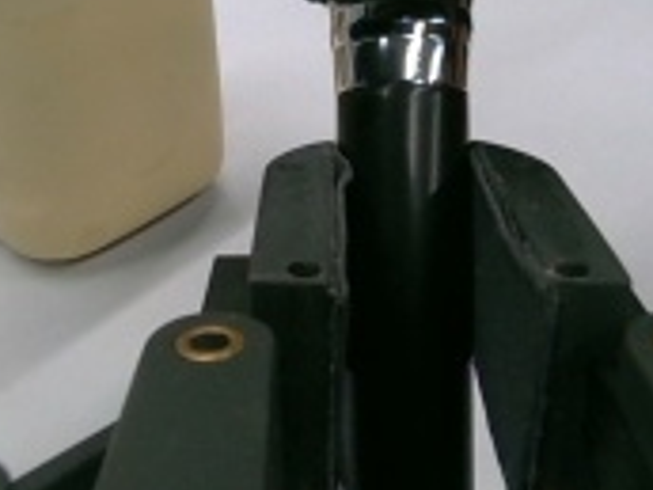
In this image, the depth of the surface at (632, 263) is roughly 26.2 centimetres.
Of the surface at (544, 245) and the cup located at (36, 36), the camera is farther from the cup located at (36, 36).
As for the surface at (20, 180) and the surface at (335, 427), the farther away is the surface at (20, 180).
